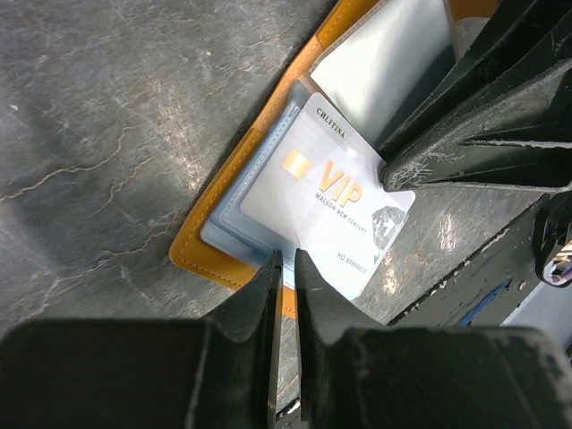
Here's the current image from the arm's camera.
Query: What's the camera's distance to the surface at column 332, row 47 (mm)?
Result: Around 138mm.
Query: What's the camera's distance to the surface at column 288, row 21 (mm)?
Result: Around 131mm.
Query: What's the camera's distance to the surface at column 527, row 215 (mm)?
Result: Around 318mm.
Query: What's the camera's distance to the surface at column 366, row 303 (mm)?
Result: Around 212mm.
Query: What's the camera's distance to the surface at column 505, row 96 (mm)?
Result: Around 126mm.
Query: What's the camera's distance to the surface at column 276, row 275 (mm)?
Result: Around 114mm.
